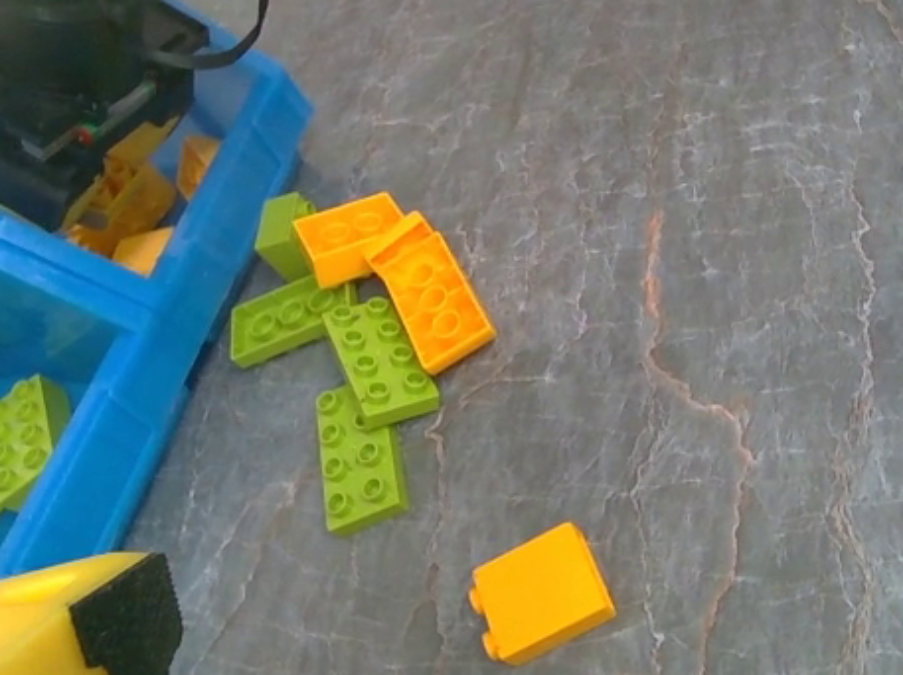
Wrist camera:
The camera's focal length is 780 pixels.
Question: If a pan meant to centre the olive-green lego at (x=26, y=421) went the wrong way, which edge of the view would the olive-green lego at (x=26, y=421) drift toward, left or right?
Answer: Left

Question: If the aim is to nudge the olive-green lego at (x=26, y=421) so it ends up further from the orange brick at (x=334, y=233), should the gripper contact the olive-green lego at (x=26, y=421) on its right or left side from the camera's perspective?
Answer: Right

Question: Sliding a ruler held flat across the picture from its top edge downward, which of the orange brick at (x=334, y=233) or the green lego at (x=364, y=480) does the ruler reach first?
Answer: The orange brick

